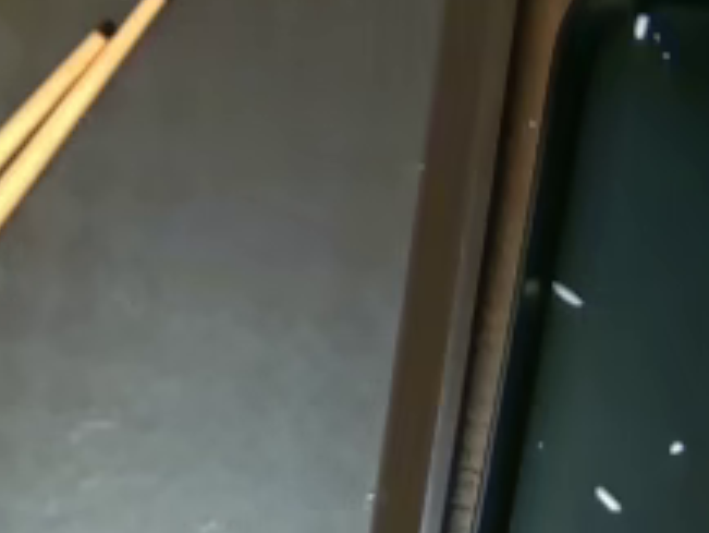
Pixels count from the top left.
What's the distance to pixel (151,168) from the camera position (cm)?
About 23.8 cm.
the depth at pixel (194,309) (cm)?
Its depth is about 24.1 cm.
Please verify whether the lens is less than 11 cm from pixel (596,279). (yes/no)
No.
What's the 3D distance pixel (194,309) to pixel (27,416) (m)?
I'd say 0.050 m.
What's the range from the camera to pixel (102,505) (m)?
It's about 0.248 m away.
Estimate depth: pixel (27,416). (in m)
Depth: 0.248 m.
